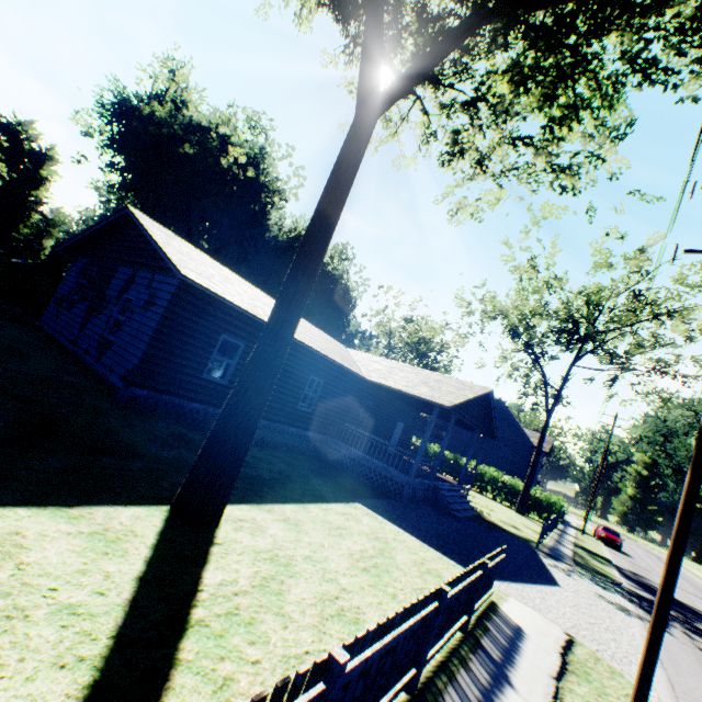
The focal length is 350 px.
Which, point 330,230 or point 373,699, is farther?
point 330,230

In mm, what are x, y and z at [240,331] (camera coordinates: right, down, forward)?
(-3936, -685, 12531)

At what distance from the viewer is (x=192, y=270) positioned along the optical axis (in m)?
10.5

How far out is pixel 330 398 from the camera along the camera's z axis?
1745 cm

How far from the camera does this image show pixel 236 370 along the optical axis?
12.8 meters

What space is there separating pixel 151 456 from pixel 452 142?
10.0 meters

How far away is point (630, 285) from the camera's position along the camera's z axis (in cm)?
2470

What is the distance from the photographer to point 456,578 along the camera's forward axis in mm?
5125

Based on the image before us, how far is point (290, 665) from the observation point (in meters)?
4.01

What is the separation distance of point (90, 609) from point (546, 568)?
1554cm

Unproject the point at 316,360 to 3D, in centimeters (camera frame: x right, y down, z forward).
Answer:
(-157, 42, 1599)

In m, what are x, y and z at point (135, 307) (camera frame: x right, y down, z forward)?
(-6.99, -1.41, 11.39)

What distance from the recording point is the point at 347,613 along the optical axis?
5.44m

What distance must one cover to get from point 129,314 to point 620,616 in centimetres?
1847

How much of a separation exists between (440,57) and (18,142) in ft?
238

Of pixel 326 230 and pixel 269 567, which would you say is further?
pixel 326 230

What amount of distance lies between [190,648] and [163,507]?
319 centimetres

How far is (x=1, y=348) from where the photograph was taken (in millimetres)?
9453

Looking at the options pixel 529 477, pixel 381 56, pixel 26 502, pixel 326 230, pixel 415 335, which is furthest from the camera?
pixel 415 335

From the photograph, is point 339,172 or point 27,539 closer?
point 27,539

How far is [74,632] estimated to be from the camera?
11.0 feet

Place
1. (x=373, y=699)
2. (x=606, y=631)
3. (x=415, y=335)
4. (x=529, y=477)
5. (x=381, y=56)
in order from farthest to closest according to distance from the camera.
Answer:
(x=415, y=335)
(x=529, y=477)
(x=606, y=631)
(x=381, y=56)
(x=373, y=699)

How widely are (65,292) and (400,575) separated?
1759cm
